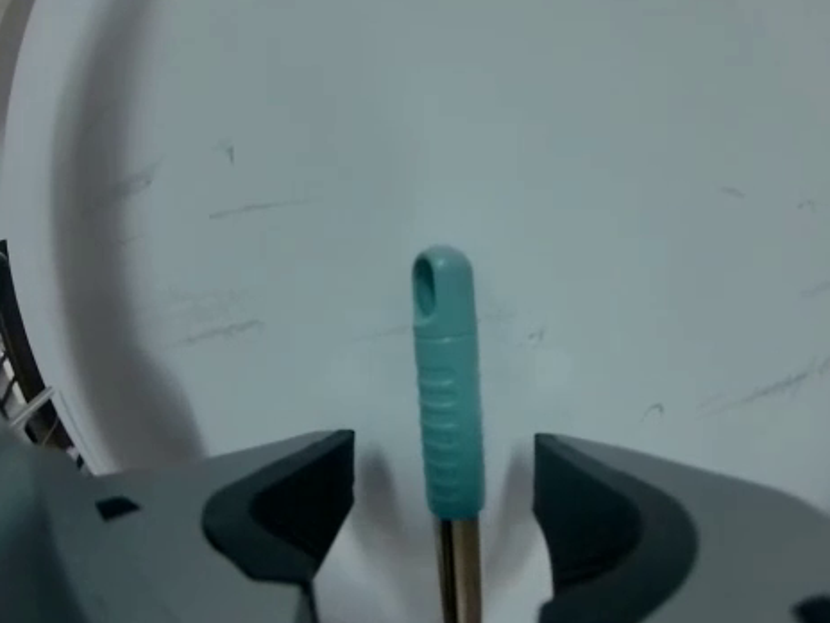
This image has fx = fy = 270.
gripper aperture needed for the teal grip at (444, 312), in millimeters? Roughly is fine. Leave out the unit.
20
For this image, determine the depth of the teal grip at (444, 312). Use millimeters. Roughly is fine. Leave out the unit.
88
